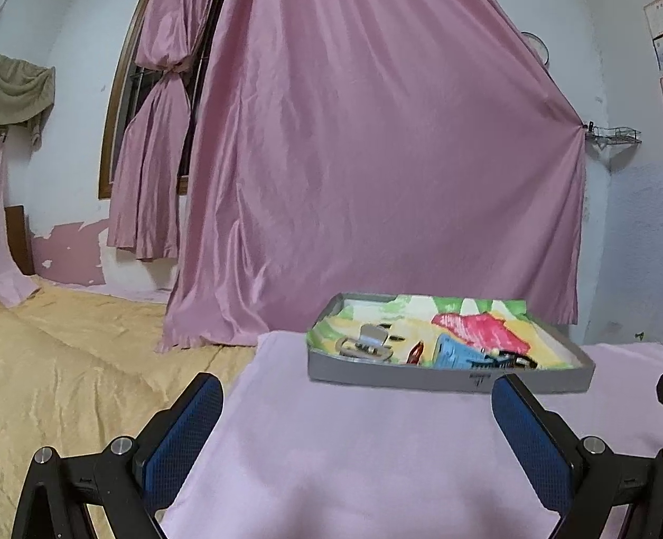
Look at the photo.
Along the camera's viewing axis, the spot at pixel (179,319) is ninety-nine centimetres out.
Comparing how far the spot at pixel (491,336) and the spot at pixel (520,150) are from the camera, the farther is the spot at pixel (520,150).
Straight-line distance, the spot at pixel (608,335) to the spot at pixel (507,462): one hundred forty-three centimetres.
In camera coordinates, the spot at pixel (523,499) has a depth of sixteen centimetres.
Seen from the camera, the spot at pixel (411,219) lies at a depth of one hundred twelve centimetres.
